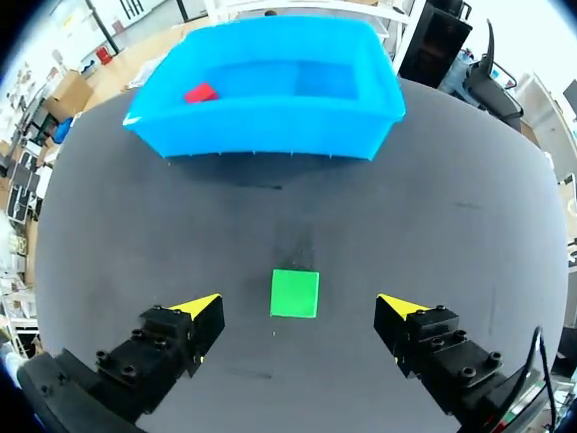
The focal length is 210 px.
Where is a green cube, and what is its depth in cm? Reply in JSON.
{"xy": [294, 288], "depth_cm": 12.6}
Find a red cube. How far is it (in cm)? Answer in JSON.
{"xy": [203, 91], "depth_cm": 16.4}
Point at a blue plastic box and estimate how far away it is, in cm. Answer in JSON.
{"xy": [303, 83], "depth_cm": 20.1}
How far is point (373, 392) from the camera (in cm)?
13.1
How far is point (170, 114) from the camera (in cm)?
11.3
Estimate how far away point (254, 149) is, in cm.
17.3
